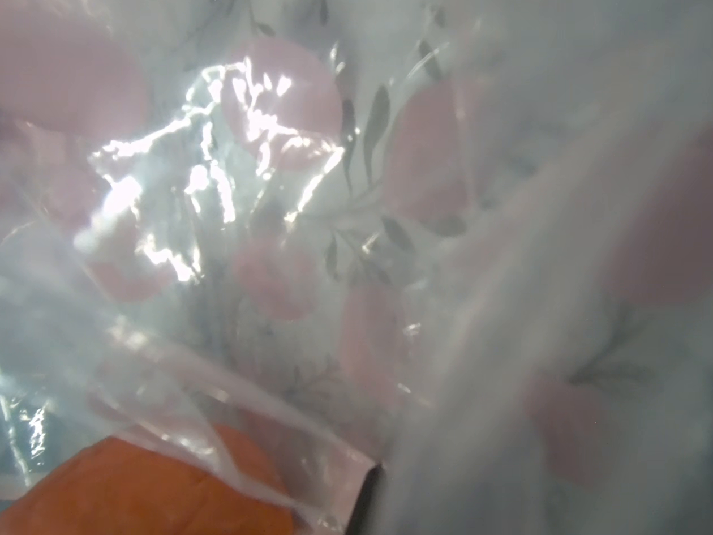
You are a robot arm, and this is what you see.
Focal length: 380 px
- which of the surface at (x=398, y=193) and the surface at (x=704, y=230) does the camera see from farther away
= surface at (x=398, y=193)
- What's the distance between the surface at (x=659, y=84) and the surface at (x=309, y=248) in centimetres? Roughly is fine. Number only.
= 8
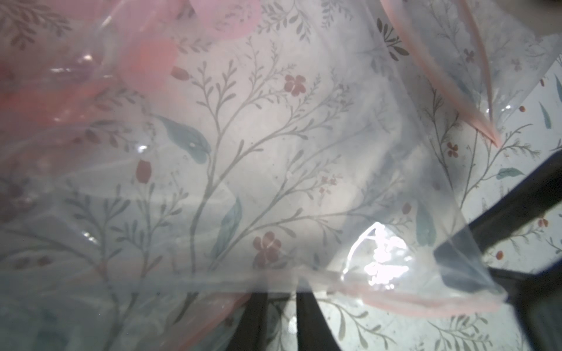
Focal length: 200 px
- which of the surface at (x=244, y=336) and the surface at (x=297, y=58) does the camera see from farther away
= surface at (x=297, y=58)
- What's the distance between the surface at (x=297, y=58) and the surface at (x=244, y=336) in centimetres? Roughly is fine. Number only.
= 13
